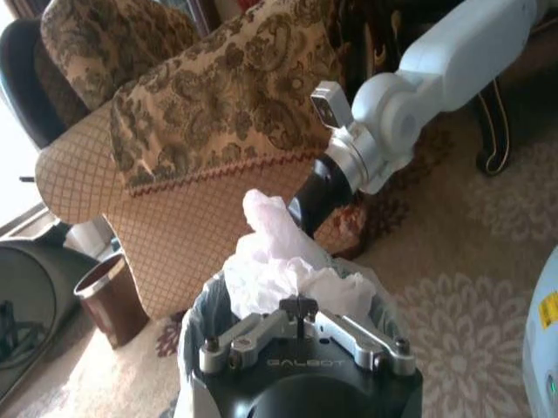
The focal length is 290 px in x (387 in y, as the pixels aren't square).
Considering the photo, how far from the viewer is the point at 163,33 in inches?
47.08

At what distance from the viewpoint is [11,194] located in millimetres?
2428

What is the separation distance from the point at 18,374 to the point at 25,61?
48.62 inches

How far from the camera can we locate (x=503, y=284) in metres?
0.67

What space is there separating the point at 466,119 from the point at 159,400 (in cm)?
154.8

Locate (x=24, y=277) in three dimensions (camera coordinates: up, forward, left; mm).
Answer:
(-270, 1552, 1416)

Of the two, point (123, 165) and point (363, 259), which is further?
point (363, 259)

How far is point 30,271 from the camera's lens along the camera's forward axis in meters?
1.58

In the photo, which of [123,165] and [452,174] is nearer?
[123,165]

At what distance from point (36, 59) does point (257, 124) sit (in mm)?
759

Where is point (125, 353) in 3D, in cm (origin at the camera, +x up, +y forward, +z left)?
(-44.9, 119.5, 66.5)

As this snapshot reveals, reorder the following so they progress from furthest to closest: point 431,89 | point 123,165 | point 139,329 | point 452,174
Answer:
point 139,329 > point 452,174 > point 123,165 > point 431,89

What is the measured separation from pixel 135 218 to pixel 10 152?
2.33m

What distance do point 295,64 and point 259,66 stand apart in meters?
0.08

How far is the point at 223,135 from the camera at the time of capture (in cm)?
73.0

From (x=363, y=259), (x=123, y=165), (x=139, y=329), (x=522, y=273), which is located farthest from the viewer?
(x=139, y=329)

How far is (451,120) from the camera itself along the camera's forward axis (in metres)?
1.40

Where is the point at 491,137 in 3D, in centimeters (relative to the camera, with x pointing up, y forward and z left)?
(19.1, 95.4, -70.9)

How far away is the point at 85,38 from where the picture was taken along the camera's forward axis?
851mm

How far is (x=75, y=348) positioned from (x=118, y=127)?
1.14 m

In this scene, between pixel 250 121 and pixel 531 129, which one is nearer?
pixel 250 121

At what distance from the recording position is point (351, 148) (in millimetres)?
395

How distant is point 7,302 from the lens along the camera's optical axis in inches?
57.55
